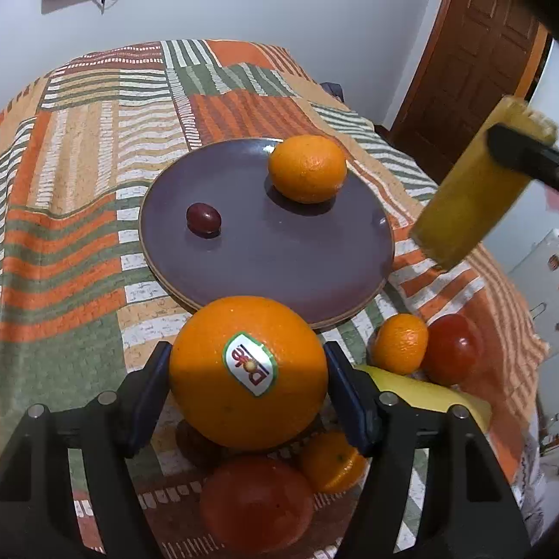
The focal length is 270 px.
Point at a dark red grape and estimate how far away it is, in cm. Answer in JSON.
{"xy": [204, 218], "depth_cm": 17.8}
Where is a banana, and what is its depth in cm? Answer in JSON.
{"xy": [434, 398], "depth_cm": 10.6}
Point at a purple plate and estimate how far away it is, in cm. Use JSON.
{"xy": [292, 275], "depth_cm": 17.5}
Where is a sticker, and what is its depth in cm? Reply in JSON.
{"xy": [247, 372], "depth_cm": 8.3}
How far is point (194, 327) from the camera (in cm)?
9.7
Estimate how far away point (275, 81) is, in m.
0.382
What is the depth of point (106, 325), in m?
0.142
